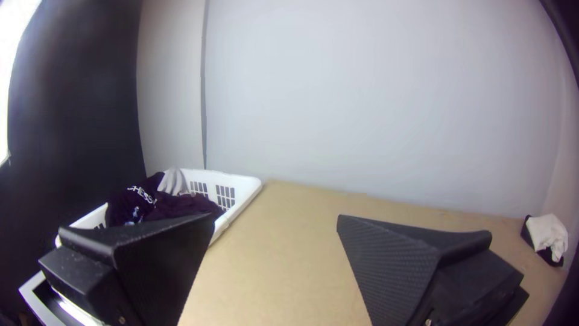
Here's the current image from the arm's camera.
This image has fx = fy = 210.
Q1. What depth would a depth sensor at the camera report for the spot at (198,235)? Give it in inches.
A1. 3.5 inches

Q2. In this picture, how far from the camera is the spot at (208,289)? Give it in inches.
A2. 10.9 inches

Q3. Which is farther from the spot the photo was taken from, the spot at (157,177) or the spot at (140,139)?
A3. the spot at (140,139)

Q4. Which lies at the greater depth: the spot at (364,255) or the spot at (406,91)?
A4. the spot at (406,91)

Q5. please estimate depth for the spot at (400,92)
Give it in inches.
A5. 21.7 inches

